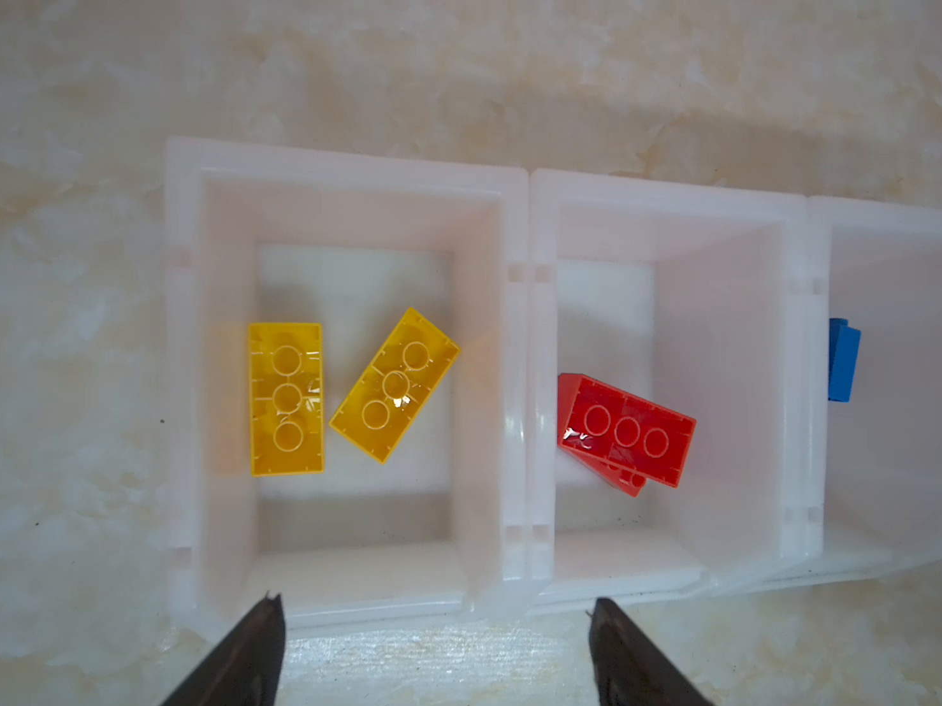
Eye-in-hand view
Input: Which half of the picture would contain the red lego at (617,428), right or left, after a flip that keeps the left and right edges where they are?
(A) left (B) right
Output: (B) right
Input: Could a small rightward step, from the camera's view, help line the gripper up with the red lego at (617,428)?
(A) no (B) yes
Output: (B) yes
